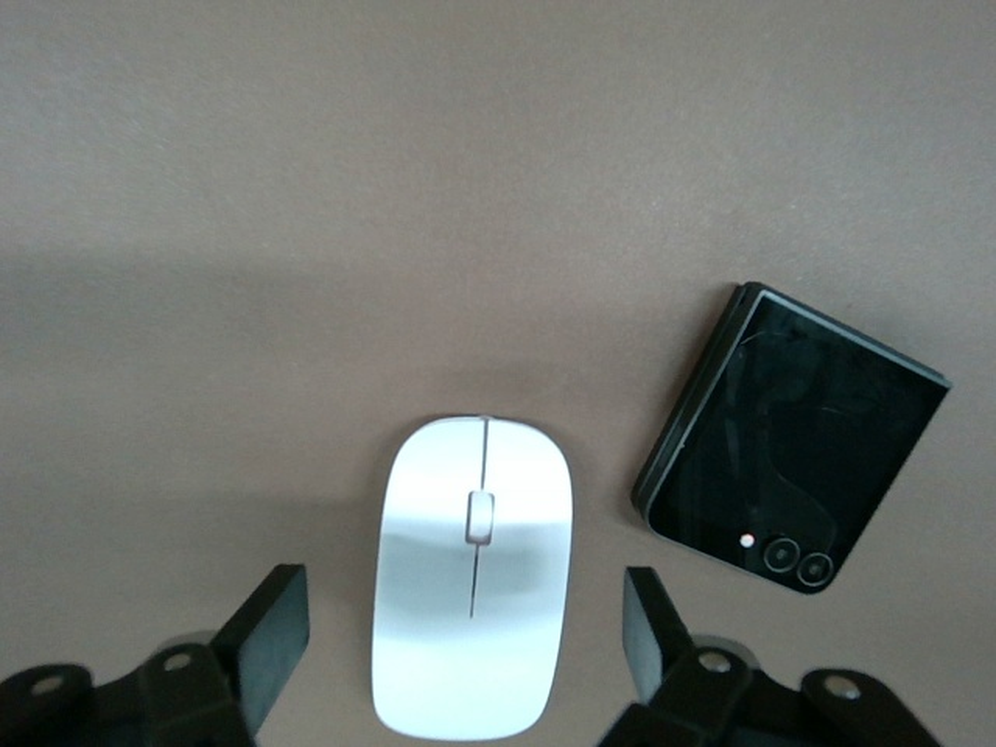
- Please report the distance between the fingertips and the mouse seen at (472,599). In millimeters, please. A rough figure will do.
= 13
